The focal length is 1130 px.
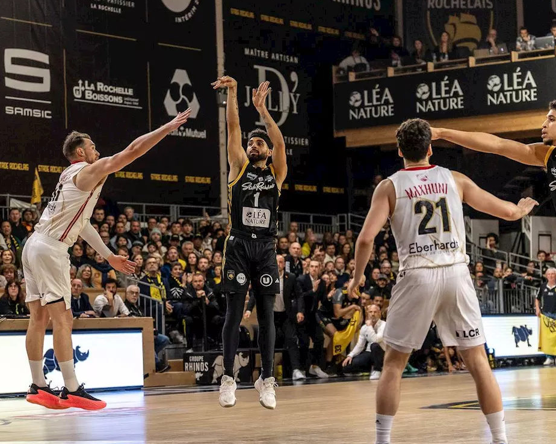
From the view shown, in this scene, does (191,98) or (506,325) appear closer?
(506,325)

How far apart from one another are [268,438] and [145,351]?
9658 mm

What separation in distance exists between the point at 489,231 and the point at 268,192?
21.0 meters

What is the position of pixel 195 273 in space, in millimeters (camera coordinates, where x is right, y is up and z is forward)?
(-1433, -886, 19624)

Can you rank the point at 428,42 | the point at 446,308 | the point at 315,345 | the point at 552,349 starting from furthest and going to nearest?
1. the point at 428,42
2. the point at 552,349
3. the point at 315,345
4. the point at 446,308

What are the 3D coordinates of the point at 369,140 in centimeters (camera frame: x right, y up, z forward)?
(235, 210, 2901)

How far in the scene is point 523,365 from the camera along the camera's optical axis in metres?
22.7

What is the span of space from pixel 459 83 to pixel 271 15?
544cm

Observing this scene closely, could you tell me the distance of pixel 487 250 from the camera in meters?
28.9

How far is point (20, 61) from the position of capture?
2373cm

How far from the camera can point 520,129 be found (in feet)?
88.5

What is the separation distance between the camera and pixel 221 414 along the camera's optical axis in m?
10.5

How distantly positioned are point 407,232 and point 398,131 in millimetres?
591

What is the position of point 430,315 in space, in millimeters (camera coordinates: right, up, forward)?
(821, -505, 6081)

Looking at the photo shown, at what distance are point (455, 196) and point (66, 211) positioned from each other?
14.2ft

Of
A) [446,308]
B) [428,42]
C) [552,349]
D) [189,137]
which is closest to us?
[446,308]

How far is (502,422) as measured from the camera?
608 cm

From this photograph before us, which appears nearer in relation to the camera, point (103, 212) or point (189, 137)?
point (103, 212)

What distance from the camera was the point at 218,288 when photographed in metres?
18.8

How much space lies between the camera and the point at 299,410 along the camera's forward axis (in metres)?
10.9

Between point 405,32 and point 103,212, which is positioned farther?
point 405,32

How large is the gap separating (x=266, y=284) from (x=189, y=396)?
4.95m

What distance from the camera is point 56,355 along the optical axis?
967 cm
